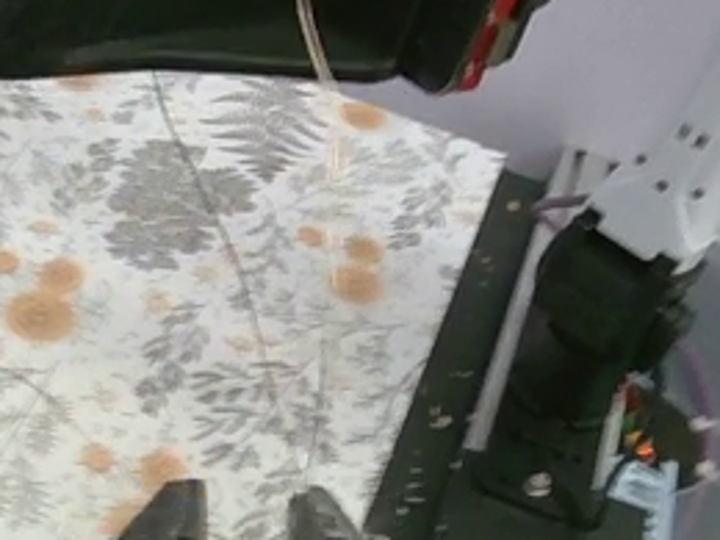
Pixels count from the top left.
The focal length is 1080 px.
Check: pixel (x=189, y=272) nearer than 160 centimetres to camera?
yes
is the camera less than 130 centimetres away from pixel (x=364, y=508)
yes
What's the range from the camera to pixel (x=463, y=527) in cm? No need to be exact.
62 centimetres
Which is the more distant of pixel (x=552, y=231) and pixel (x=436, y=67)?
pixel (x=552, y=231)
